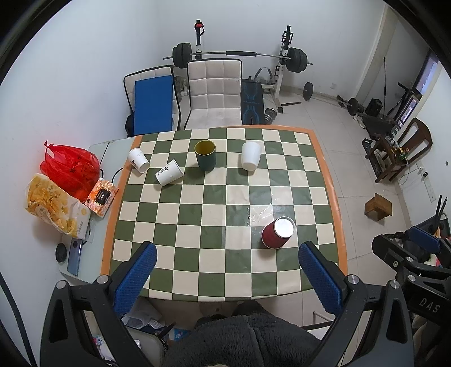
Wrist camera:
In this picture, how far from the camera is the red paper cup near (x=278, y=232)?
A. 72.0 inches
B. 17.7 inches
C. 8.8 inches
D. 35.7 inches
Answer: B. 17.7 inches
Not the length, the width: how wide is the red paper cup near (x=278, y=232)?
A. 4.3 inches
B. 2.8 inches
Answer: B. 2.8 inches
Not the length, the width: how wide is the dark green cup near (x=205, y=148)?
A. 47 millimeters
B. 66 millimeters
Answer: B. 66 millimeters
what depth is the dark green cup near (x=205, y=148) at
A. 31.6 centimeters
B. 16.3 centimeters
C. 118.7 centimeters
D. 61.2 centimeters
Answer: D. 61.2 centimeters
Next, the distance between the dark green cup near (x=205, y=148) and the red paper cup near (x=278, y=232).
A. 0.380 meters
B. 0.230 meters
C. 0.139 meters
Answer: A. 0.380 meters
